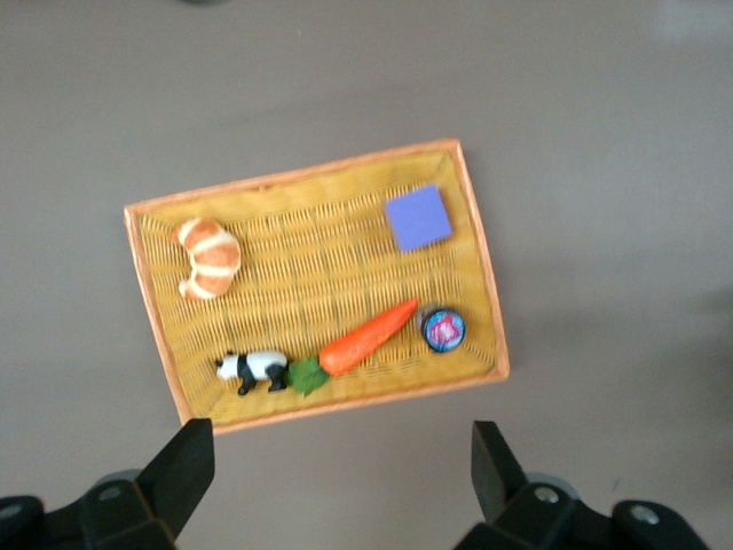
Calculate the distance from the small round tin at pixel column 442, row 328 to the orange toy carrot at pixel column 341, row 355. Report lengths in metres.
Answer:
~0.129 m
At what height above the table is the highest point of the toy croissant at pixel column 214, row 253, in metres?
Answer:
~0.057 m
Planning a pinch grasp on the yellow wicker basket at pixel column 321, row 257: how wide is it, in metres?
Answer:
~0.276 m
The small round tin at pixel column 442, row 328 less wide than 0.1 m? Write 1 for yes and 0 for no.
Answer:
1
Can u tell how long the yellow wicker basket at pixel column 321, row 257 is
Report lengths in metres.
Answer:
~0.394 m
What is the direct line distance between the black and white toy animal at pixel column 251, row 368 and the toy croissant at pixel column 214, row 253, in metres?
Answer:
~0.147 m
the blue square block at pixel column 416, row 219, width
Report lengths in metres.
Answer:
~0.064 m
